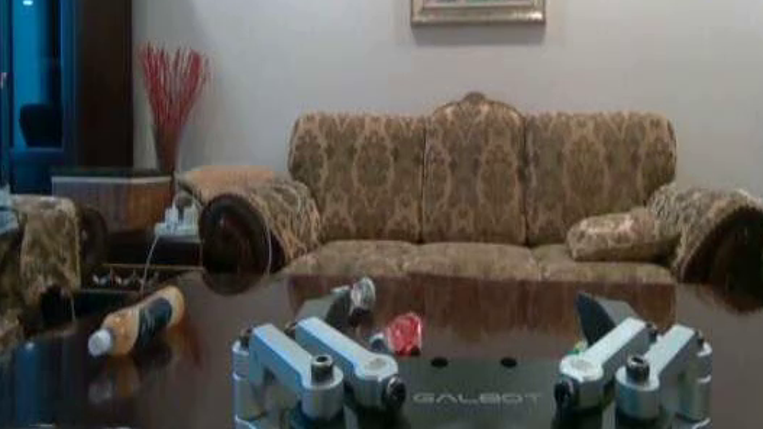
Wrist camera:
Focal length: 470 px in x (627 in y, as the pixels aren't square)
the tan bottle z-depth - 90.0 centimetres
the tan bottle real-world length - 20.1 centimetres
